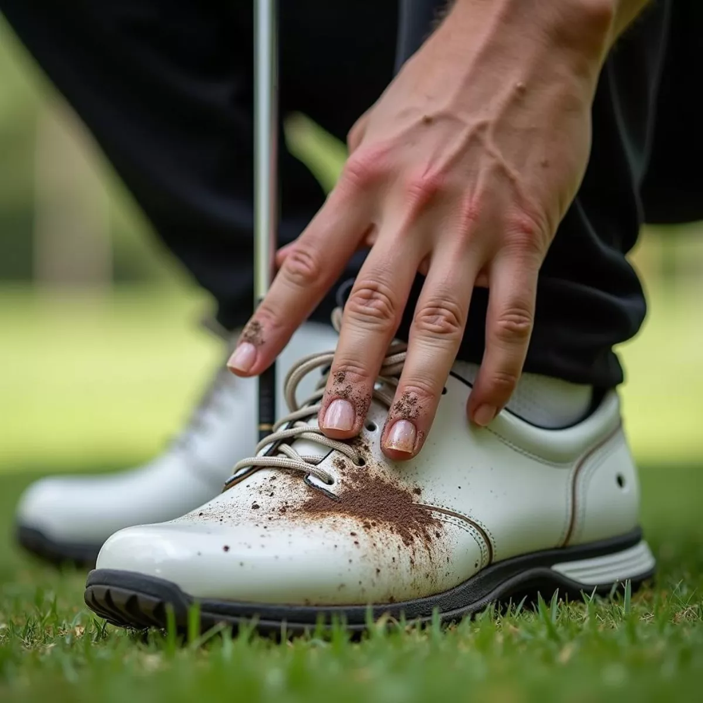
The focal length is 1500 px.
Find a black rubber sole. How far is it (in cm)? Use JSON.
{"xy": [450, 605], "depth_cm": 77.6}
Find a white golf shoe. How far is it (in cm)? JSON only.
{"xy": [389, 523], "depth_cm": 76.5}
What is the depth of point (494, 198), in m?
0.797
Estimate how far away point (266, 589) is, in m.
0.718
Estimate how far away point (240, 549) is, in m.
0.721
